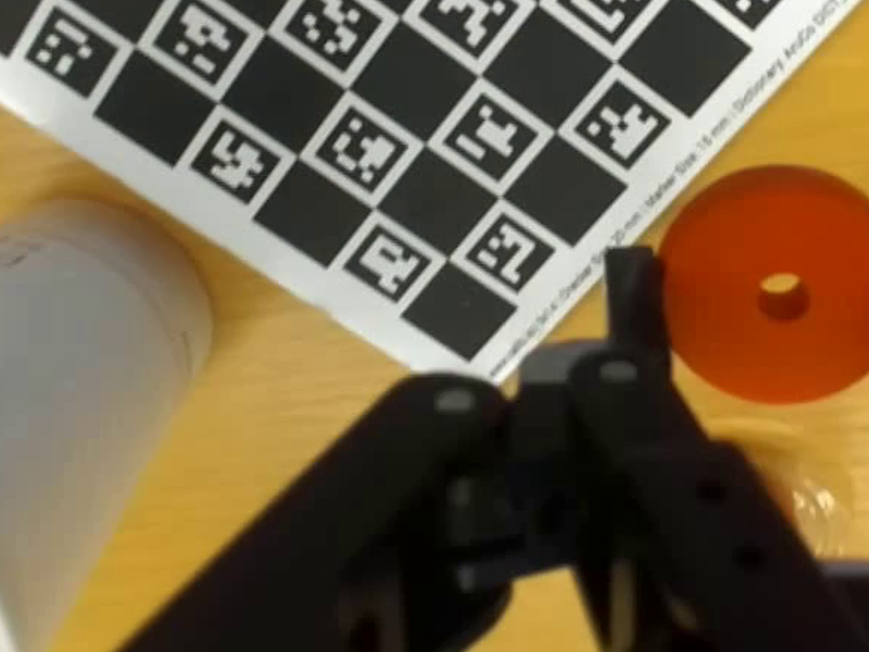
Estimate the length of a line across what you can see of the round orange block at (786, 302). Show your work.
Actual span: about 3.5 cm
Opposite edges: (778, 168), (792, 402)
Span in the image = sqrt((792 - 778)^2 + (402 - 168)^2) = 234 px
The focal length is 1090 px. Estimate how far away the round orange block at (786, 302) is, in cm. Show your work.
Depth = focal length * actual span / span in the image = 1090 * 3.5 / 234 = 16.3 cm
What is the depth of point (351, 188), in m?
0.240
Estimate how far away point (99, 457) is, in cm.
20.5
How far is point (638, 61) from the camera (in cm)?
22.4
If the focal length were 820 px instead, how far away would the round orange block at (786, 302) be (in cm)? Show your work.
Depth = focal length * actual span / span in the image = 820 * 3.5 / 234 = 12.3 cm
